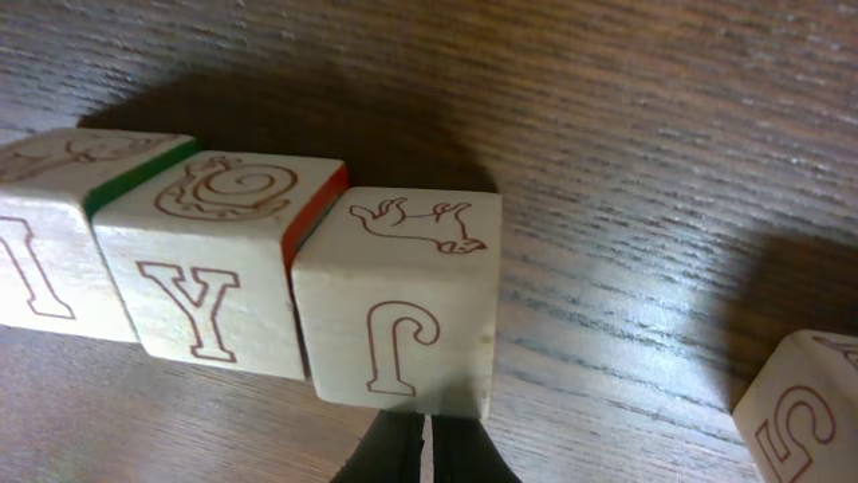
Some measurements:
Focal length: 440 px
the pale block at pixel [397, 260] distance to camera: 6.1 centimetres.
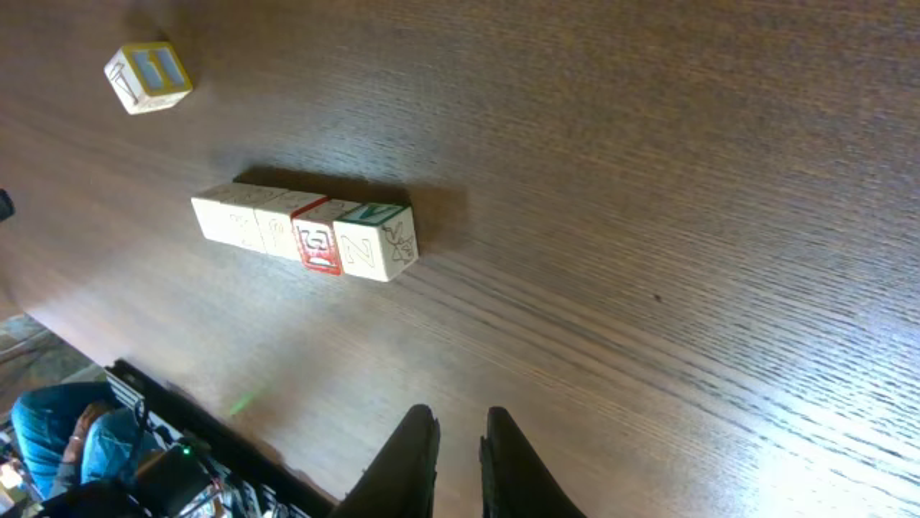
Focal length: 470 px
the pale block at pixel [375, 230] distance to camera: 22.0 centimetres.
